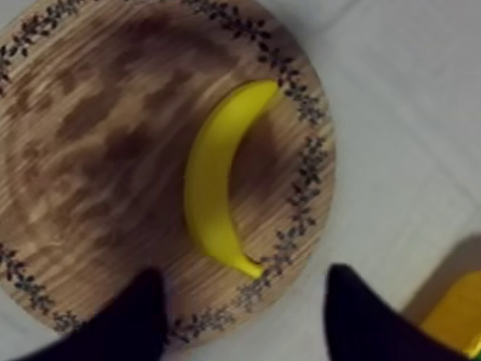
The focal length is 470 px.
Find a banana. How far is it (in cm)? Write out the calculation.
Position in the image: (236, 112)
Opposite edges: (220, 260), (235, 90)
Size in the image = √((235 - 220)² + (260 - 90)²) = 171 px
True size ≈ 12.2 cm
Distance from the camera = focal length × true size / size in the image = 470 × 12.2 / 171 = 33.5 cm
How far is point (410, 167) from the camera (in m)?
0.382
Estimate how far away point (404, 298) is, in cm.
38.7
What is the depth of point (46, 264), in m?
0.337
